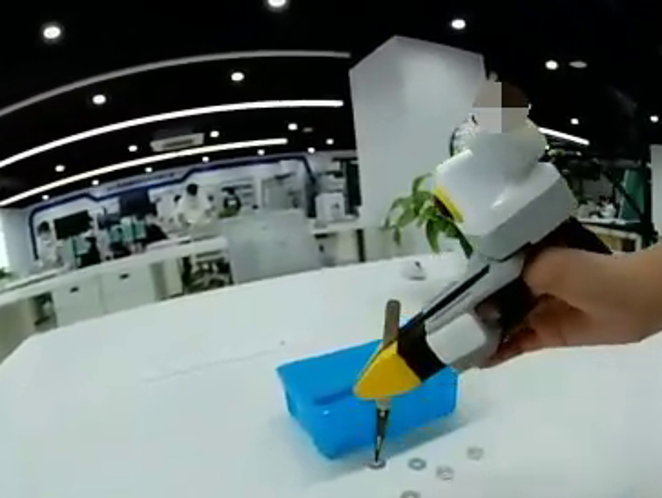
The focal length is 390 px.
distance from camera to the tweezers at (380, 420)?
241mm
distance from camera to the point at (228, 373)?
518mm
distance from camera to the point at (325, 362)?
416mm
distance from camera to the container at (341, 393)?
418mm
